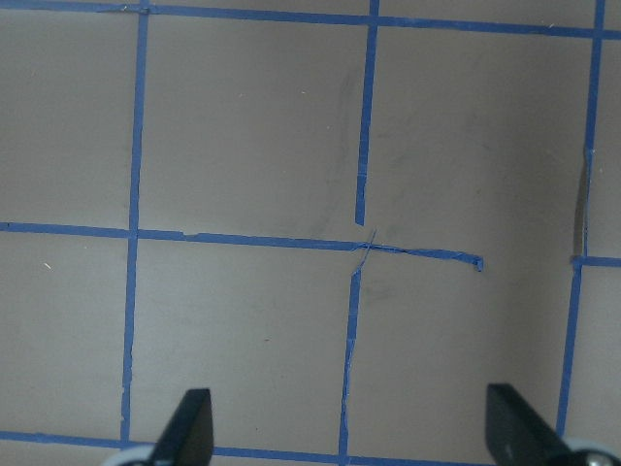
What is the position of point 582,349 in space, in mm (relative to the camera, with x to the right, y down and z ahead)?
(294, 125, 487)

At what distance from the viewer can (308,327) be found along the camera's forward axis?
1.610 feet

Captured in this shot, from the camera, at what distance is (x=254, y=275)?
488mm

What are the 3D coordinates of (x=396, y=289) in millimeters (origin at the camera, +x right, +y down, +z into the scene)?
(91, 59, 487)

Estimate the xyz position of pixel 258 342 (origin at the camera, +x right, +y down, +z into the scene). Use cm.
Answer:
(-5.8, 11.7, 49.2)

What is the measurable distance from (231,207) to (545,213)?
33.6 cm

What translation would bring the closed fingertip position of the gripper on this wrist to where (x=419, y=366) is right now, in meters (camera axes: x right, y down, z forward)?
(0.105, 0.086, 0.331)

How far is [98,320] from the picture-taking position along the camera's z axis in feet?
1.618

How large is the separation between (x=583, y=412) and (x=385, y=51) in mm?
445

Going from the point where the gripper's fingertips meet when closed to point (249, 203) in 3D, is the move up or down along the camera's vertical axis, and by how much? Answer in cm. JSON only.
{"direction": "up", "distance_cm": 9.1}

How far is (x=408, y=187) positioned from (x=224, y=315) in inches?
9.48

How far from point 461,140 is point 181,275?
13.07 inches

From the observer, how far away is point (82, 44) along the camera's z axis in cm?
47.5

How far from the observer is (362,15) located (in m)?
0.470

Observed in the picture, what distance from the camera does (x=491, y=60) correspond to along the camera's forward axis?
0.470 metres

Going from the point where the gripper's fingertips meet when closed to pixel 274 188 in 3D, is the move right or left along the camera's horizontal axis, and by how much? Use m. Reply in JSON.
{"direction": "left", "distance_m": 0.053}

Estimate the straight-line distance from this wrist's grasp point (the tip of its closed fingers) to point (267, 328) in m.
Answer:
0.339

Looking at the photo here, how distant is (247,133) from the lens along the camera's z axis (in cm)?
47.9

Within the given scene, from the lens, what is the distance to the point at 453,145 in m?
0.476

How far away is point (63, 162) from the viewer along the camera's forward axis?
0.483 metres

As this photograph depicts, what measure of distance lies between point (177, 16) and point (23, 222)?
276 millimetres

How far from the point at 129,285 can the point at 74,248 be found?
73 mm
